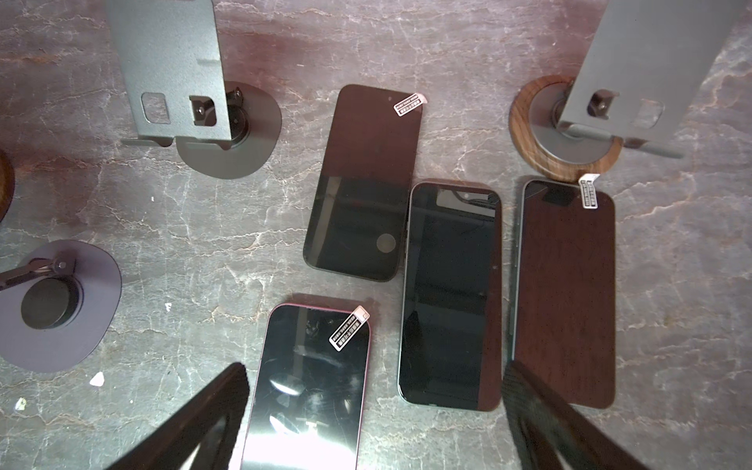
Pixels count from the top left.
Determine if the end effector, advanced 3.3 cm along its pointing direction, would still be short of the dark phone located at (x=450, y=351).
yes
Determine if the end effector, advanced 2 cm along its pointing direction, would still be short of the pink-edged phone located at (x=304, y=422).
yes
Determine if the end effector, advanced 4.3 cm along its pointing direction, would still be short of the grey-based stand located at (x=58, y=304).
yes
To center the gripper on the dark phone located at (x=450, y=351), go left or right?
right
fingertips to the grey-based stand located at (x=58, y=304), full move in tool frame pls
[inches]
left: 8.4 in, down: 1.5 in and forward: 3.2 in
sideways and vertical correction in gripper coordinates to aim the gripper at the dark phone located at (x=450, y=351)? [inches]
right: 2.2 in and down: 2.5 in
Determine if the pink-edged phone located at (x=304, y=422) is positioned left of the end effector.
yes
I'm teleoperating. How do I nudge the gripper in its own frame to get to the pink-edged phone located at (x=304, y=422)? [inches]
left: 1.6 in, down: 3.6 in and forward: 1.5 in
